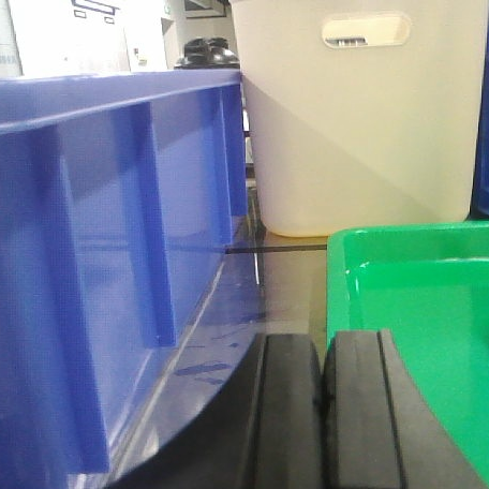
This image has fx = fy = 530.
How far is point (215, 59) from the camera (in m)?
0.71
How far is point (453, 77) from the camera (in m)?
0.48
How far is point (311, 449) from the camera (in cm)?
7.4
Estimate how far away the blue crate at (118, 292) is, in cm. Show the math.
Physical span ≈ 16.7 cm
Opposite edges: (118, 75), (118, 448)
Apparent span = 448 - 75 = 373 px
Distance from the camera = focal length × physical span / apparent span = 530 × 16.7 / 373 = 23.7 cm
